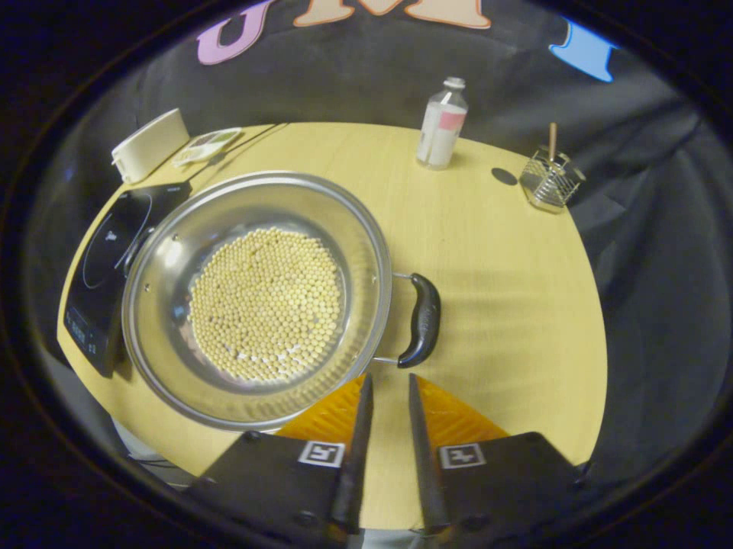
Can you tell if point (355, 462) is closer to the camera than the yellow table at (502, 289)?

yep

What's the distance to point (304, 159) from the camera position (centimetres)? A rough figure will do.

approx. 40 centimetres

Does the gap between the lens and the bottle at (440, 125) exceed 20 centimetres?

yep

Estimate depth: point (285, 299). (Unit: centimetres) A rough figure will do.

approx. 26 centimetres

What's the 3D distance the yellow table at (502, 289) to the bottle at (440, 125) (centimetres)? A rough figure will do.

approx. 29 centimetres

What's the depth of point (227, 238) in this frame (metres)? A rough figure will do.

approx. 0.28 metres

